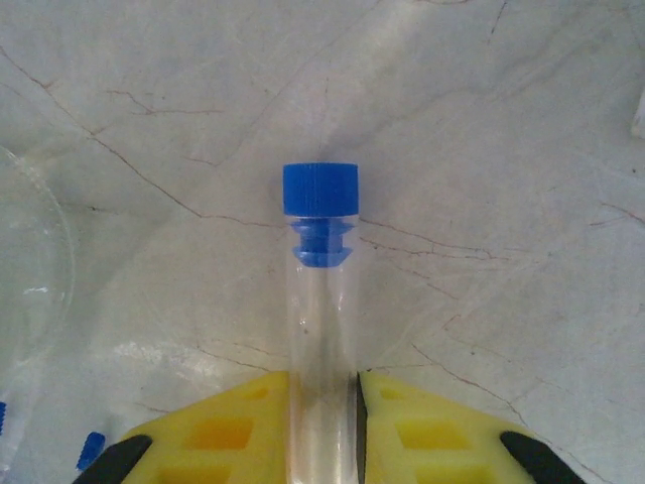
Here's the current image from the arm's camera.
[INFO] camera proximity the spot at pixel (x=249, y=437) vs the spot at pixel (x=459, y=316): The spot at pixel (x=249, y=437)
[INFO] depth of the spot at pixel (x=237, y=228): 9.0 centimetres
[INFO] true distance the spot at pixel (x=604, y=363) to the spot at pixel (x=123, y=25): 13.2 centimetres
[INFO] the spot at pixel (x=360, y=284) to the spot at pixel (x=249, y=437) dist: 4.0 centimetres
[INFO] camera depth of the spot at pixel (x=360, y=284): 9.1 centimetres
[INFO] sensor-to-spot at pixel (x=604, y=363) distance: 9.1 centimetres
